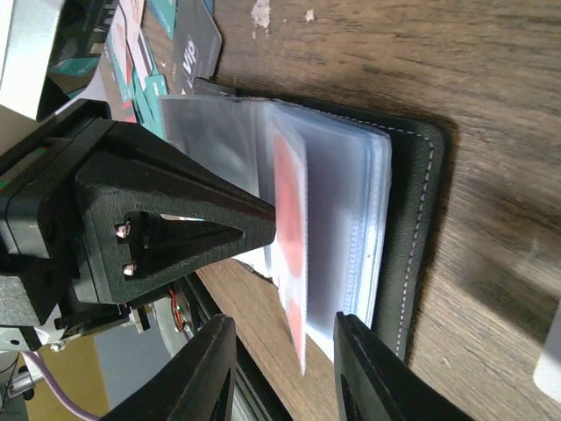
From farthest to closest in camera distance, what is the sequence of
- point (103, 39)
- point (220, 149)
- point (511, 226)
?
point (220, 149) > point (103, 39) > point (511, 226)

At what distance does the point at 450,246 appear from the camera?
0.094 meters

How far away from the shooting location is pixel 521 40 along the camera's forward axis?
0.067m

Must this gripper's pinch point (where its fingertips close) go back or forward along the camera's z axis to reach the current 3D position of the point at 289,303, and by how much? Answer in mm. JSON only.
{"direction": "forward", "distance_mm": 52}

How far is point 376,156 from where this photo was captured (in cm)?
9.3

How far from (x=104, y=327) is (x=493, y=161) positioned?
465mm

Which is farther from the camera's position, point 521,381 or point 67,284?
point 67,284

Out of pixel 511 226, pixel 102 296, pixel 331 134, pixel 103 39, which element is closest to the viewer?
pixel 511 226

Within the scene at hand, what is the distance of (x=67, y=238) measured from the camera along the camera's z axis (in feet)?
0.378

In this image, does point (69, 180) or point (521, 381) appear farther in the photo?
point (69, 180)

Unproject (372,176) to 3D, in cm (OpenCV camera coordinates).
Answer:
(2.6, -0.9, 9.6)

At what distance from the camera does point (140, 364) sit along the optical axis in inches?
140.20

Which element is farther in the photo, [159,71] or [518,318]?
[159,71]

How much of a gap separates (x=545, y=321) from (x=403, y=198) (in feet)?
0.143

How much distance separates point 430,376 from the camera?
11.5 centimetres

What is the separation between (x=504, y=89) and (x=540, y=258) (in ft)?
0.125

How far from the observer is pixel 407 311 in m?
0.112

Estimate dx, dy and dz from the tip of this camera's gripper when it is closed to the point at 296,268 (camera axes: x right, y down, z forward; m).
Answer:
(0.005, -0.014, 0.025)

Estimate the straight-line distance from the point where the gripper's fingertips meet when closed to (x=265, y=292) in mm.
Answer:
127

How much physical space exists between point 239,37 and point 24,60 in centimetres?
8.9

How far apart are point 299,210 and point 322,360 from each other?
0.112 m

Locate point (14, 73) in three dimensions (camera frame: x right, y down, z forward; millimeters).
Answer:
(-75, -39, 96)

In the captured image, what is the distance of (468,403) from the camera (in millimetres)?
105

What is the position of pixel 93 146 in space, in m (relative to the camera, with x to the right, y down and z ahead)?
(-0.070, -0.024, 0.128)

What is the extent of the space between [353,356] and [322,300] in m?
0.061

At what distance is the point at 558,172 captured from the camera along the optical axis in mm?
68

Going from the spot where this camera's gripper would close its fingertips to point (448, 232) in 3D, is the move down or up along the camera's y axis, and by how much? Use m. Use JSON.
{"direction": "up", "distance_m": 0.028}
